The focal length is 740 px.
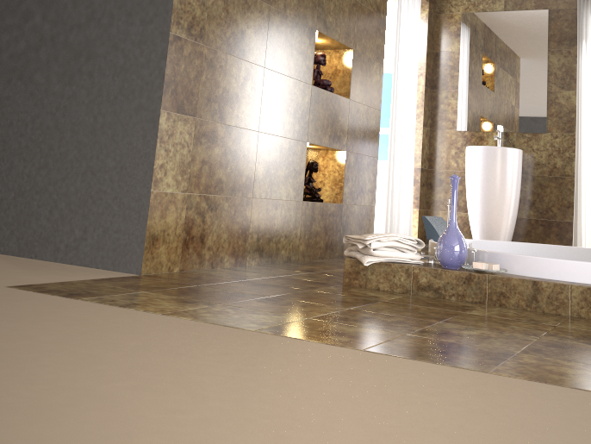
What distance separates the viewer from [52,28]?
12.0 ft

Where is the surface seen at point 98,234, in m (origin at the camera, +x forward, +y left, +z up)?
(3.47, 0.88, -0.05)

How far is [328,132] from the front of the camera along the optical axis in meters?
4.85

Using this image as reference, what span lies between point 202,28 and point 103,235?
3.46ft

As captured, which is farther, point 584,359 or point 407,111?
point 407,111

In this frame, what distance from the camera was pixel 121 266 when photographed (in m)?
3.40

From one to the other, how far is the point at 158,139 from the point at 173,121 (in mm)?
131

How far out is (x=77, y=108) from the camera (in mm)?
3559

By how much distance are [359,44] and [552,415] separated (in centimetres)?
395

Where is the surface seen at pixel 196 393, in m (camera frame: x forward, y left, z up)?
(1.54, 0.19, -0.32)

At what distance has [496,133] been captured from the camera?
6.41 m

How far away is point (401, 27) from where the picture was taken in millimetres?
5801

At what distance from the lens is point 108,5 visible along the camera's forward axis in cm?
349

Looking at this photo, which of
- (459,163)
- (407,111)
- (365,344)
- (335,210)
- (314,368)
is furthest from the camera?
(459,163)

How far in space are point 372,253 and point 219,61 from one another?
120 centimetres

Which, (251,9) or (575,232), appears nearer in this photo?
(251,9)

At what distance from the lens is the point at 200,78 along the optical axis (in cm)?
356

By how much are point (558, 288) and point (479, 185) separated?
3005mm

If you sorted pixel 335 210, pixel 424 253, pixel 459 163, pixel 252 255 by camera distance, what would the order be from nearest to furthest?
pixel 424 253, pixel 252 255, pixel 335 210, pixel 459 163

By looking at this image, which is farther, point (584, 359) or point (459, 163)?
point (459, 163)

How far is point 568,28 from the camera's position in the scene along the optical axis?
6107mm

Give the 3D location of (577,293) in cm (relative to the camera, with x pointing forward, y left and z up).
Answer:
(310, -113, -28)

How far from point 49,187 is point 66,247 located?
30 cm
